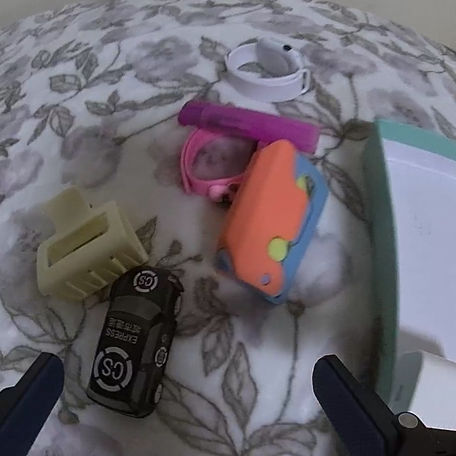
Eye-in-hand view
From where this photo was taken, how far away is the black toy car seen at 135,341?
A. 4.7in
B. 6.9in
A

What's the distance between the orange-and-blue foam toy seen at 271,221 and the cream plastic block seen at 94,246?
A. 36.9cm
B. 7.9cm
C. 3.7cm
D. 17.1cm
B

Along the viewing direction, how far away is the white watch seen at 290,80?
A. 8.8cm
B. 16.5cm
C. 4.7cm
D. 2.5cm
B

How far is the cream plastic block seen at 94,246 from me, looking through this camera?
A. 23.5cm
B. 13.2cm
B

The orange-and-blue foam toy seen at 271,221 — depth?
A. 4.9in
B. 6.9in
A

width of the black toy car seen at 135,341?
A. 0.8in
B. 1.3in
B

